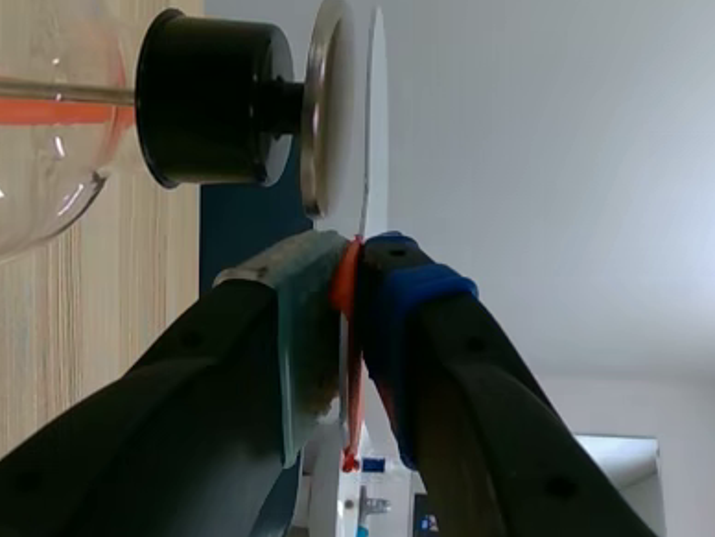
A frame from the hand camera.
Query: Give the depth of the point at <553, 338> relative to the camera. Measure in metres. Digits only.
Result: 2.49
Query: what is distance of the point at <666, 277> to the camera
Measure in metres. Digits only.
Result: 2.02
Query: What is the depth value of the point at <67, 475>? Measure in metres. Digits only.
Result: 0.07
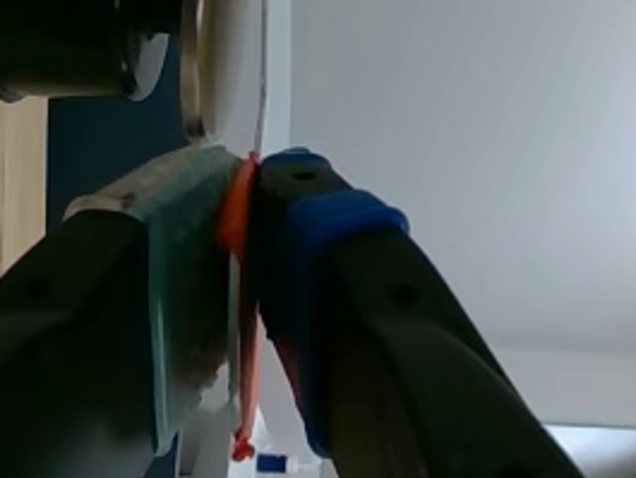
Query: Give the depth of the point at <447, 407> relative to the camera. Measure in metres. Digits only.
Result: 0.08
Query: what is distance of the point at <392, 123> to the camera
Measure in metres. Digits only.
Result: 1.81
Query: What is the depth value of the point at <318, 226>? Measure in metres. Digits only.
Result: 0.10
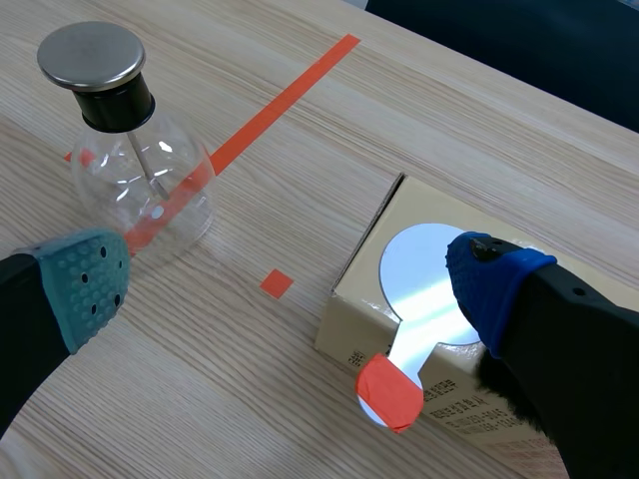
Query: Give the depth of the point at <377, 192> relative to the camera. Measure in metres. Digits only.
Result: 0.36
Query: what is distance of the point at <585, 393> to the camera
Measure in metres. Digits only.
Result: 0.07
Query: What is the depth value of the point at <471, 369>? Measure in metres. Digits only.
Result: 0.18
